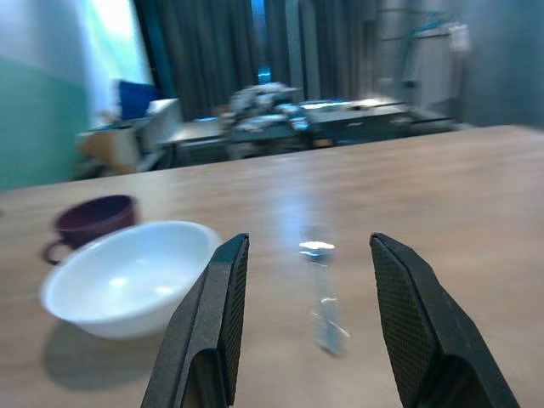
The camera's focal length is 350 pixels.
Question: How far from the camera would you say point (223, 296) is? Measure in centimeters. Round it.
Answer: The estimated depth of point (223, 296) from the camera is 7 cm.

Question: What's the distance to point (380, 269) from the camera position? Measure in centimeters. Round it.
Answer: The estimated depth of point (380, 269) from the camera is 10 cm.

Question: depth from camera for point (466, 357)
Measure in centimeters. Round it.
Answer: Looking through the camera, point (466, 357) is about 6 cm away.

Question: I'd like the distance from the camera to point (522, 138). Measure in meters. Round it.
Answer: Along the camera's viewing axis, point (522, 138) is 0.83 m out.

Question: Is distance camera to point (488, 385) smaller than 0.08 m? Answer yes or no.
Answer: yes

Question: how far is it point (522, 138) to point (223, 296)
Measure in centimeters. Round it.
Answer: The straight-line distance between point (522, 138) and point (223, 296) is 99 cm.

